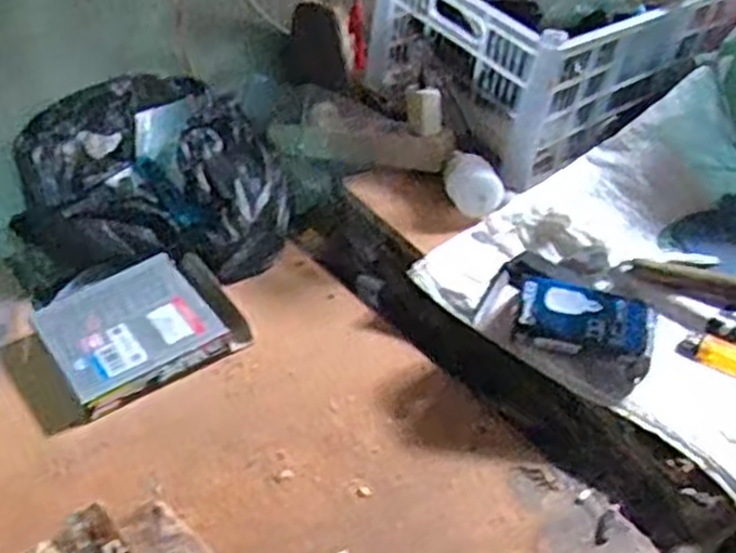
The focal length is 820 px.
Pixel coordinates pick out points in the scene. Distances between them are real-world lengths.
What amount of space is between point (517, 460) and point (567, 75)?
0.411 m

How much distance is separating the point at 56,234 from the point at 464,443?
0.463 meters

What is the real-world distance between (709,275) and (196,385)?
1.648 ft

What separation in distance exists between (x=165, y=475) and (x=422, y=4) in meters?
0.578

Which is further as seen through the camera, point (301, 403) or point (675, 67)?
point (675, 67)

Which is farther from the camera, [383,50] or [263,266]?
[383,50]

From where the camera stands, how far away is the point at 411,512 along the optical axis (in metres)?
0.634

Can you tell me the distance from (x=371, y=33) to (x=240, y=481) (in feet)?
1.931

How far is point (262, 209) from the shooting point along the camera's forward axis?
34.03 inches

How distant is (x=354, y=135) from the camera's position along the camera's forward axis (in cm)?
93.7

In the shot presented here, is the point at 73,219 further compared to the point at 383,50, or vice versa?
the point at 383,50

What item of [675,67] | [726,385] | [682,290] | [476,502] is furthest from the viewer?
[675,67]

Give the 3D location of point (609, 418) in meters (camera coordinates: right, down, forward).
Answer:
(0.203, 0.119, 0.684)

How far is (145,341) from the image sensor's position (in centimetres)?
75.1

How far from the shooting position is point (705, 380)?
0.714 meters

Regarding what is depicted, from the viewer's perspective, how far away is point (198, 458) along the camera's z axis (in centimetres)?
68.5

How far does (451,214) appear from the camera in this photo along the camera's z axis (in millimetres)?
874

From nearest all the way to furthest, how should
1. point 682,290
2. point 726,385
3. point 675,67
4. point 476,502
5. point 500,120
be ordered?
point 476,502 → point 726,385 → point 682,290 → point 500,120 → point 675,67

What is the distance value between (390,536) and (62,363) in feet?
1.082

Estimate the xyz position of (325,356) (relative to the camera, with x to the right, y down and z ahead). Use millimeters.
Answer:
(-40, 75, 771)

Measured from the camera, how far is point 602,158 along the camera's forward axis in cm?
93.6

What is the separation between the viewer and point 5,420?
71.7cm

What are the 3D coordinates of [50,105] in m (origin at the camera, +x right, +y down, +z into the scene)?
(-0.333, -0.180, 0.870)
